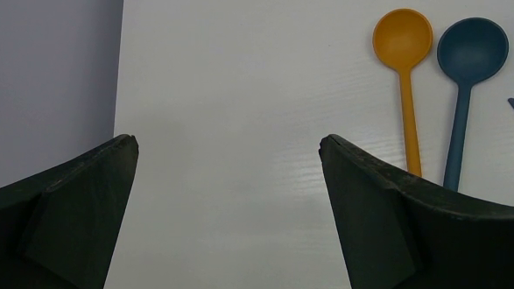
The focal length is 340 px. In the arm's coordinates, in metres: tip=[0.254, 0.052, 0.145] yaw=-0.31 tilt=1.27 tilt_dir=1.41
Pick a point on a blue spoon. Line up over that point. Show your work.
Blue spoon: at (474, 45)
Going straight down, the gripper lands at: (310, 176)
Error right in the image ≈ 0.126 m
Error up in the image ≈ 0.079 m
Image right, in the arm's axes = (cos(yaw), sin(yaw)) = (cos(-0.31), sin(-0.31)) = (0.952, -0.305)
Image up, in the arm's axes = (-sin(yaw), cos(yaw)) = (0.305, 0.952)
Move = error right × image right + error up × image up = 0.126 × (0.952, -0.305) + 0.079 × (0.305, 0.952) = (0.144, 0.037) m
Target = tip + move = (0.254, 0.052) + (0.144, 0.037) = (0.398, 0.089) m
Length of the move = √(0.144² + 0.037²) = 0.149 m
Lined up to begin with (within 0.02 m)? 0.149 ≥ 0.02, so no
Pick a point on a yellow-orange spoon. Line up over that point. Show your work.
Yellow-orange spoon: at (404, 35)
Going straight down, the gripper lands at: (310, 176)
Error right in the image ≈ 0.084 m
Error up in the image ≈ 0.098 m
Image right, in the arm's axes = (cos(yaw), sin(yaw)) = (cos(-0.31), sin(-0.31)) = (0.952, -0.305)
Image up, in the arm's axes = (-sin(yaw), cos(yaw)) = (0.305, 0.952)
Move = error right × image right + error up × image up = 0.084 × (0.952, -0.305) + 0.098 × (0.305, 0.952) = (0.110, 0.068) m
Target = tip + move = (0.254, 0.052) + (0.110, 0.068) = (0.364, 0.120) m
Length of the move = √(0.110² + 0.068²) = 0.129 m
Lined up to begin with (within 0.02 m)? 0.129 ≥ 0.02, so no
